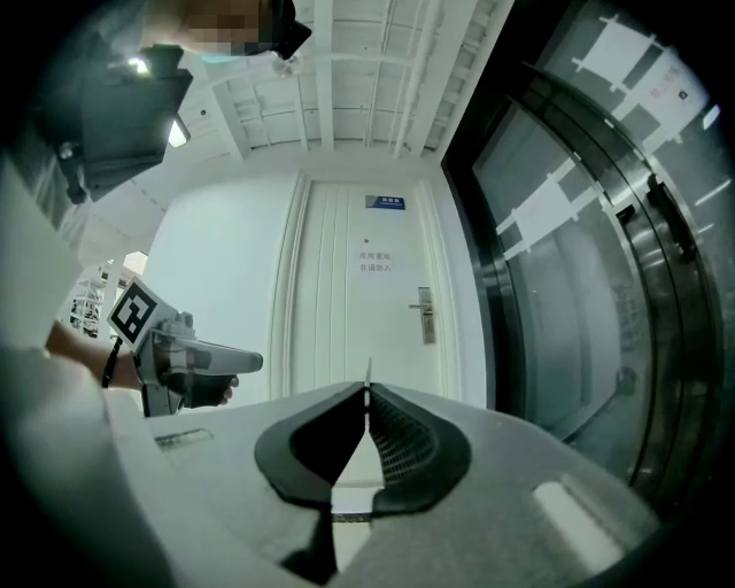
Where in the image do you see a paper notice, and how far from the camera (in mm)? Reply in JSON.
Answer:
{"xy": [376, 265], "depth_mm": 1022}

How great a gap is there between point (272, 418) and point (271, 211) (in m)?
1.305

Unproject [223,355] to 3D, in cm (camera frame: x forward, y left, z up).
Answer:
(15.4, 16.1, -6.8)

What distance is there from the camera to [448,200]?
1193 mm

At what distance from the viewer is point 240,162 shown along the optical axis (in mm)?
1181

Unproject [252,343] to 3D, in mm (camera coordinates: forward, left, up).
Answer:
(807, 619, -266)

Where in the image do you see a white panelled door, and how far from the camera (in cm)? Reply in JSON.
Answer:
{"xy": [346, 323], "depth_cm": 92.1}

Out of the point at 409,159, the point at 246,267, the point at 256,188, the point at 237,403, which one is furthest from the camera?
the point at 409,159

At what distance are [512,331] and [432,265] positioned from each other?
61.9 cm

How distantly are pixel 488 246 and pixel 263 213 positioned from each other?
154.8 centimetres

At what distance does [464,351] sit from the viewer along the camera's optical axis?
0.889 meters

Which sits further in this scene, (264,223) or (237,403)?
(264,223)

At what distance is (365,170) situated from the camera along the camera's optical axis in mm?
1210

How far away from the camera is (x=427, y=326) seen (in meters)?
0.943

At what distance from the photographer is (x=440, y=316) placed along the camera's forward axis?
939mm

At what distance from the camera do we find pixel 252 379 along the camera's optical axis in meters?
0.763

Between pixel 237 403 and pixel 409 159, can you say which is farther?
pixel 409 159

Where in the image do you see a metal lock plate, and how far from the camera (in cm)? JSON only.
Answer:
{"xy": [425, 316], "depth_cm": 95.6}

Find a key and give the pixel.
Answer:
(368,377)

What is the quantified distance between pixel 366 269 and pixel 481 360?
0.880 metres

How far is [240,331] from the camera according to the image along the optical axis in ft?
2.682
